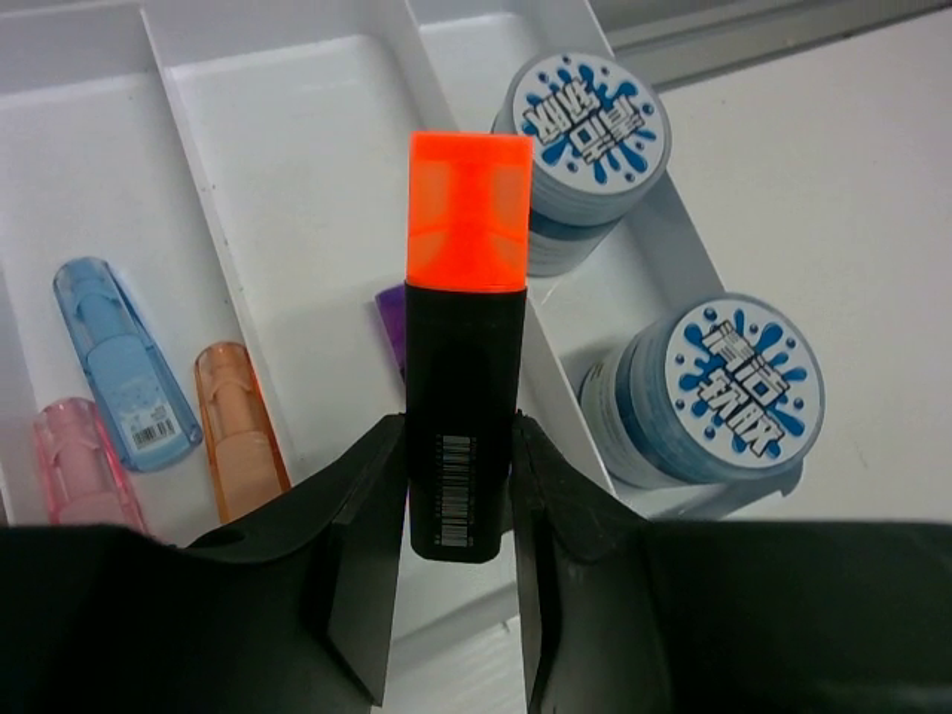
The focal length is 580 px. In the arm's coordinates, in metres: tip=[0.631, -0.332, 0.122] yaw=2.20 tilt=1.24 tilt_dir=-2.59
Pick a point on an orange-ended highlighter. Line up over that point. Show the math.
Orange-ended highlighter: pixel (470, 179)
Going straight down, the gripper lands at: (455, 430)
Gap right in the image ~ -0.006 m, ignoring height (the point only appears right of the landing spot because of the viewpoint)
Gap up in the image ~ 0.038 m
Image right, in the arm's axes = (cos(yaw), sin(yaw)) = (cos(2.20), sin(2.20)) = (-0.589, 0.808)
Image up, in the arm's axes = (-sin(yaw), cos(yaw)) = (-0.808, -0.589)
Move = gap right * image right + gap up * image up = -0.006 * (-0.589, 0.808) + 0.038 * (-0.808, -0.589) = (-0.027, -0.027) m
Target = tip + move = (0.631, -0.332) + (-0.027, -0.027) = (0.604, -0.359) m
Distance to move = sqrt((-0.027)**2 + (-0.027)**2) = 0.038 m
Already lined up (within 0.02 m)? 0.038 >= 0.02, so no
